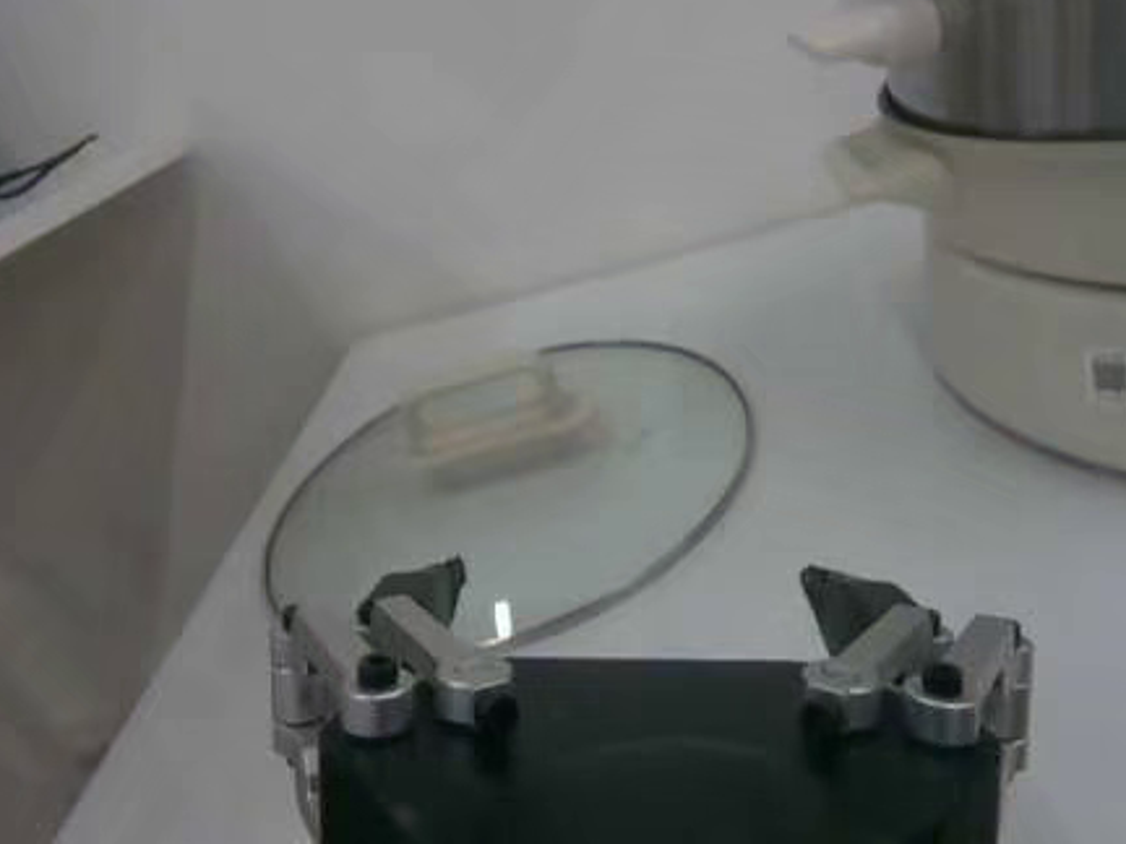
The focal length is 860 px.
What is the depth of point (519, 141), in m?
0.68
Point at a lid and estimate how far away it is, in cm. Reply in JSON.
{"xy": [556, 472], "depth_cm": 47.0}
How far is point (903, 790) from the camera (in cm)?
13.0
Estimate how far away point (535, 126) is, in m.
0.67
